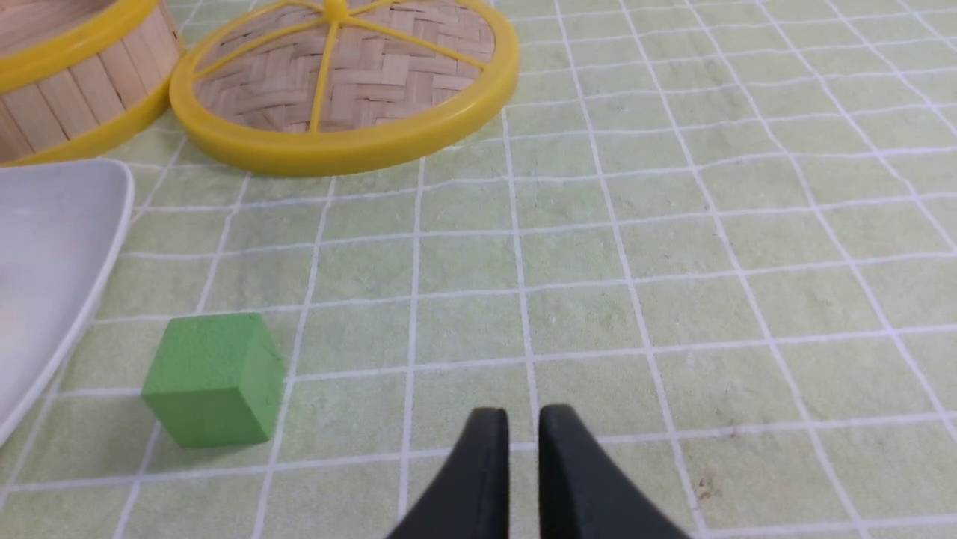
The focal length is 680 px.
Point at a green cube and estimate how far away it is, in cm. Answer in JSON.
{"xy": [217, 369], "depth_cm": 23.5}
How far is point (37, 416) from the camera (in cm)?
26.9
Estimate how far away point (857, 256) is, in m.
0.305
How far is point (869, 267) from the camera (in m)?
0.300
